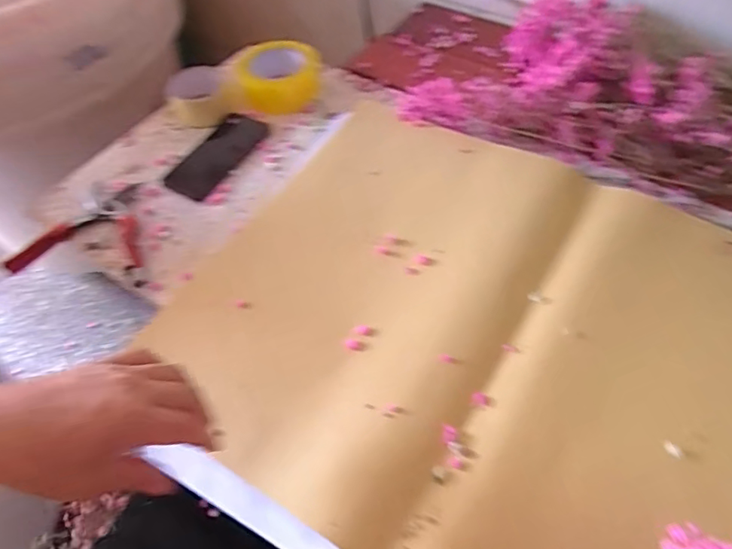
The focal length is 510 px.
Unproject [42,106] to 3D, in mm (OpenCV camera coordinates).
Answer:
(-532, -276, 837)

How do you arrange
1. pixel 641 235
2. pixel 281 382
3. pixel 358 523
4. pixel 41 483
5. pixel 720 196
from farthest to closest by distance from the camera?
1. pixel 720 196
2. pixel 641 235
3. pixel 281 382
4. pixel 358 523
5. pixel 41 483

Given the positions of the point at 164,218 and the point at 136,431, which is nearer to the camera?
the point at 136,431

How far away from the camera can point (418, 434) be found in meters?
0.455

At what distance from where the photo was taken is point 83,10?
79.9 centimetres

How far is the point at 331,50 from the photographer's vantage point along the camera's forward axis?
1.214 meters

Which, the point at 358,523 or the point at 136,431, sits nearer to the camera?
the point at 136,431

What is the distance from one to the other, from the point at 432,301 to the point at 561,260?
0.151 metres

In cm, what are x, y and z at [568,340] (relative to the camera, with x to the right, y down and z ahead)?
(19.9, 6.5, 50.0)

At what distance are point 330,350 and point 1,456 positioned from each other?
0.918 ft

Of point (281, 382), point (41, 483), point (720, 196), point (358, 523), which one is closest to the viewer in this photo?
point (41, 483)

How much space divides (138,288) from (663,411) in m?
0.557

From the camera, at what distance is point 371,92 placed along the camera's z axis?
2.630ft

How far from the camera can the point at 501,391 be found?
477 millimetres

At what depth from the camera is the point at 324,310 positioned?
21.32 inches

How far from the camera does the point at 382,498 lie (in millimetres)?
430

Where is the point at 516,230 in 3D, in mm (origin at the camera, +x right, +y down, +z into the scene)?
(172, -51, 579)

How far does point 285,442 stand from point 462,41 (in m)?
0.712

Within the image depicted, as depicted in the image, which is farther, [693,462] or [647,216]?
[647,216]

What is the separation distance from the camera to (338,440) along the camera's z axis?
456 mm

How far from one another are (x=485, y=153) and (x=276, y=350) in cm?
37.1

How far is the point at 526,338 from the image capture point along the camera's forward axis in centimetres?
50.4

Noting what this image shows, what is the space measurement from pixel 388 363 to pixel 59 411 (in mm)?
278
